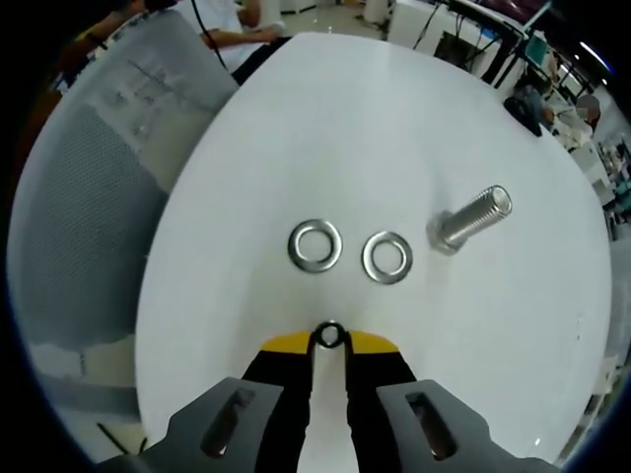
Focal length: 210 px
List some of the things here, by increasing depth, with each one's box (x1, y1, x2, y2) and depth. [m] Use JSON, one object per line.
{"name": "silver metal bolt", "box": [427, 185, 513, 255], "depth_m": 0.123}
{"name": "silver metal washer", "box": [362, 232, 413, 285], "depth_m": 0.132}
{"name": "silver metal washer", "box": [288, 219, 342, 273], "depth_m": 0.140}

